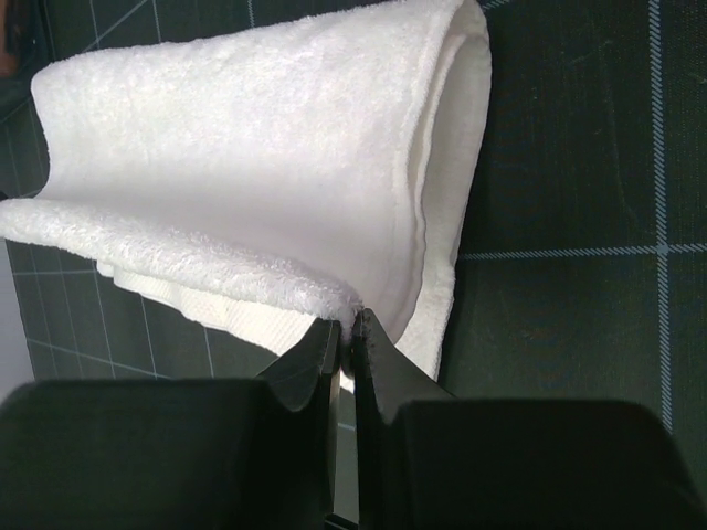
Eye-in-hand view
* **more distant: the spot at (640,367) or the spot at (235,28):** The spot at (235,28).
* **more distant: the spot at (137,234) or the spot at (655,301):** The spot at (137,234).
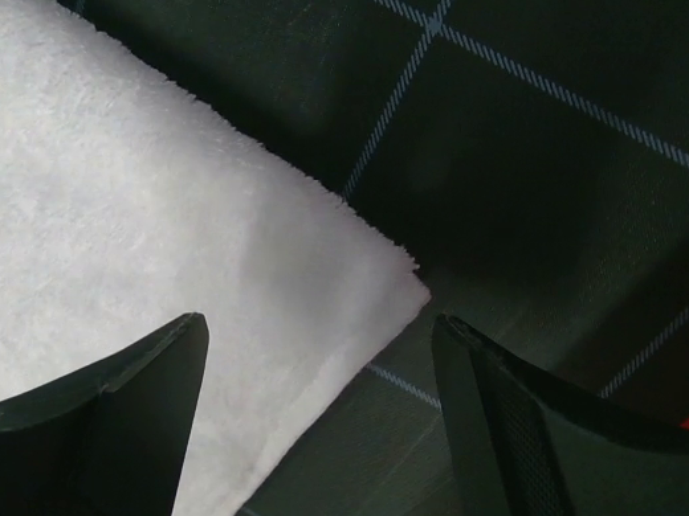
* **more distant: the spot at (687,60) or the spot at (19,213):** The spot at (19,213).
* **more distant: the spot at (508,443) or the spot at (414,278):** The spot at (414,278).
